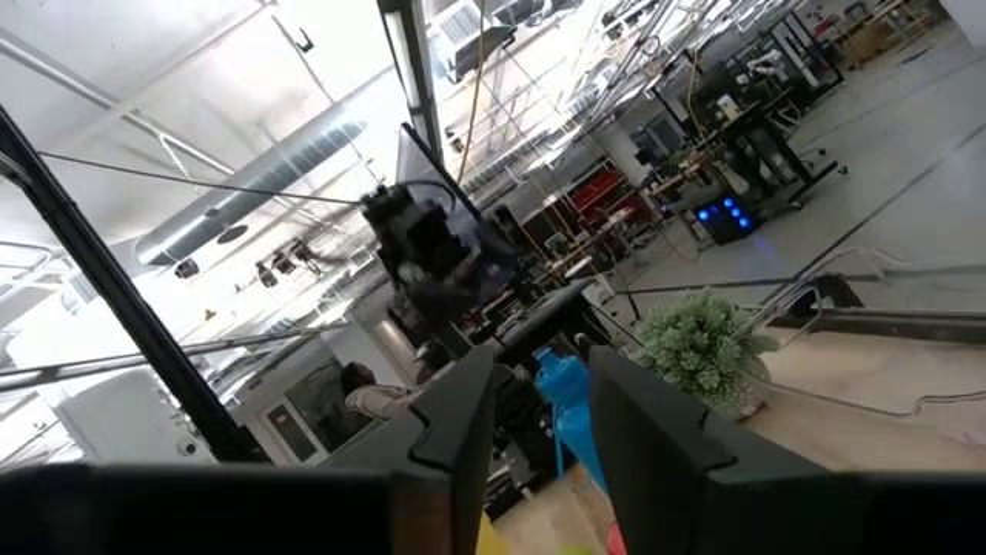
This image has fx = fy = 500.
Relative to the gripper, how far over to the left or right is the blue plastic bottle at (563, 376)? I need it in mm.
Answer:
Looks like 55mm to the right.
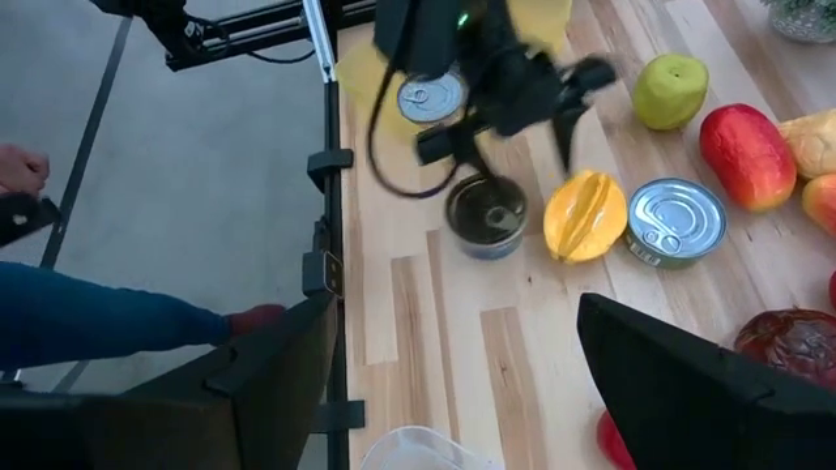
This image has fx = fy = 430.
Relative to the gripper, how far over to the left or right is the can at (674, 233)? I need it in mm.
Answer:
Looks like 230mm to the right.
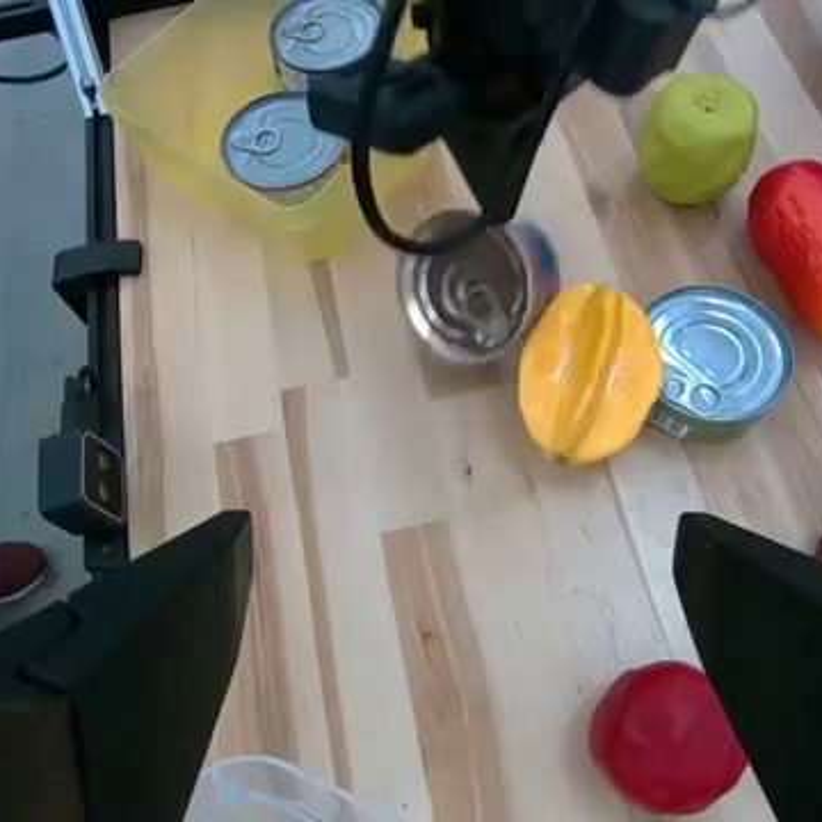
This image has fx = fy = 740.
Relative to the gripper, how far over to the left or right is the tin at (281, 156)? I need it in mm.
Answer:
Looks like 85mm to the left.
